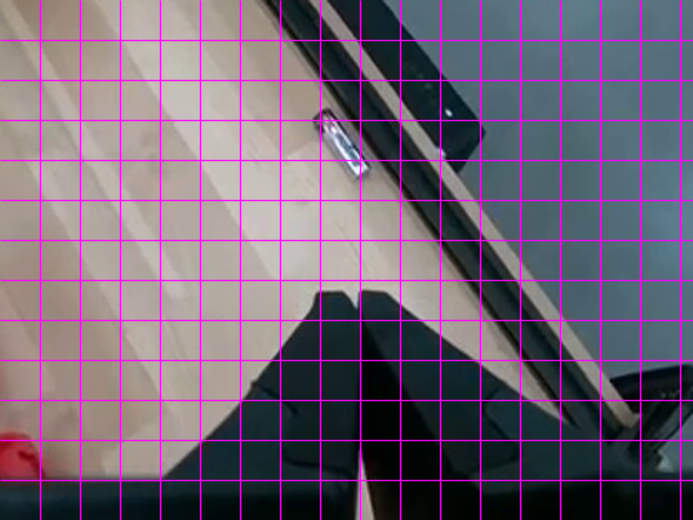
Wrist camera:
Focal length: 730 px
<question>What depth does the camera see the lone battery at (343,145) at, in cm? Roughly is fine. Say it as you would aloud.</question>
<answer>Forty-seven centimetres.</answer>
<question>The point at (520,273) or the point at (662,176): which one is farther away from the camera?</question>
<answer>The point at (662,176).</answer>
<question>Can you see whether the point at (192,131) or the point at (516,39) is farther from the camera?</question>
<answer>The point at (516,39).</answer>
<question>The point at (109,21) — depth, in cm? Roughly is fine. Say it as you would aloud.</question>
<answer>Forty-eight centimetres.</answer>
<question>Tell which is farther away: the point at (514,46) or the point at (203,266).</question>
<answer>The point at (514,46).</answer>
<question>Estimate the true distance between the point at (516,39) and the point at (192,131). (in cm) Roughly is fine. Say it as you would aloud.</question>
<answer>One hundred twenty centimetres.</answer>
